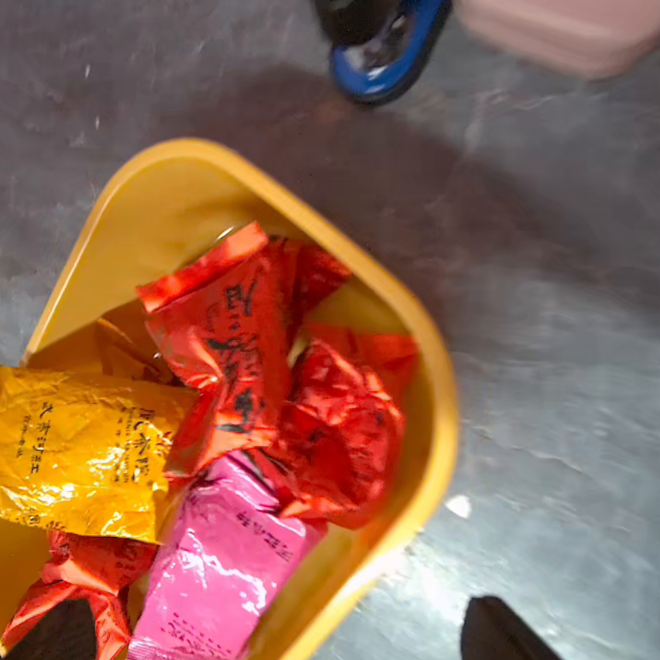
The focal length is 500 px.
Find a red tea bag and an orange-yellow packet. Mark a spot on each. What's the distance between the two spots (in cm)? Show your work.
Red tea bag: at (331, 458), depth ~ 18.3 cm
Orange-yellow packet: at (64, 467), depth ~ 19.5 cm
Gap in the image plane ~ 10.3 cm
Depth gap = 19.5 - 18.3 = 1.2 cm
Total distance = sqrt(gap in the image plane**2 + depth gap**2) = sqrt(10.3**2 + 1.2**2) = 10.4 cm
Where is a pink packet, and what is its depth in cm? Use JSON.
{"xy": [232, 553], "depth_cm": 20.3}
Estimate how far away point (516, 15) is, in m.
0.165
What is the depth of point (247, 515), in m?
0.207
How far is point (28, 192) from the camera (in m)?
0.314
